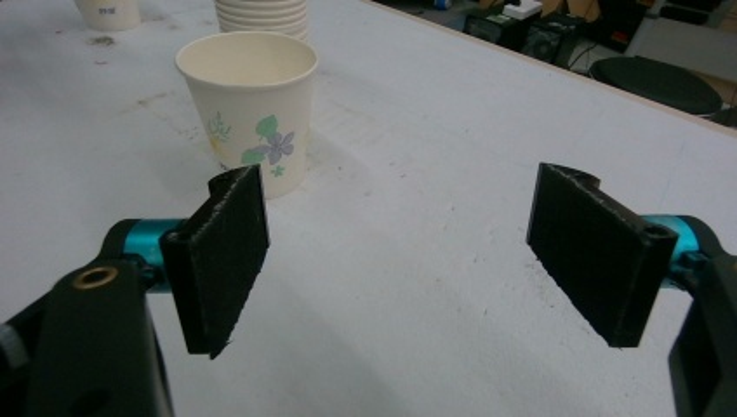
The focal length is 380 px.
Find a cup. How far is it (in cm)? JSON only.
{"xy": [247, 70], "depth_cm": 23.1}
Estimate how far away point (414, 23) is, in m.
0.501
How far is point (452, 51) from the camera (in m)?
0.439
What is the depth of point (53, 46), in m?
0.369
